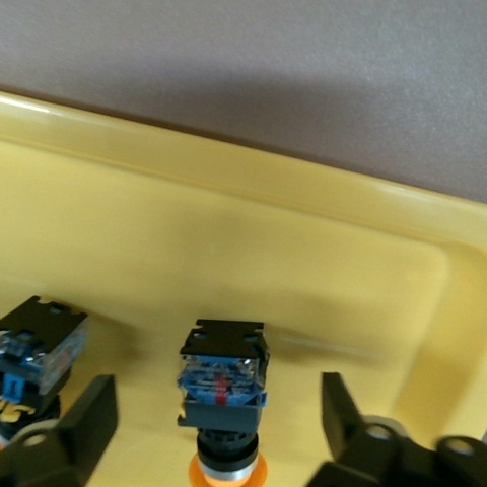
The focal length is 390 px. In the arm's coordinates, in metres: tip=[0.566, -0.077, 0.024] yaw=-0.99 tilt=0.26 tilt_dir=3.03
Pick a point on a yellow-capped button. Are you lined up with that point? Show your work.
Yellow-capped button: pixel (223, 391)
Going straight down, the gripper lands at: (219, 388)
Offset right in the picture ≈ 0.003 m
Offset up in the picture ≈ 0.001 m
Picture right, in the arm's axes = (cos(yaw), sin(yaw)) = (cos(-0.99), sin(-0.99)) = (0.549, -0.836)
Picture up, in the arm's axes = (-sin(yaw), cos(yaw)) = (0.836, 0.549)
Move = offset right × picture right + offset up × picture up = 0.003 × (0.549, -0.836) + 0.001 × (0.836, 0.549) = (0.002, -0.002) m
Goal = tip + move = (0.566, -0.077) + (0.002, -0.002) = (0.568, -0.079) m
Distance to move = √(0.002² + (-0.002)²) = 0.003 m
Lined up (within 0.02 m)? 0.003 < 0.02, so yes
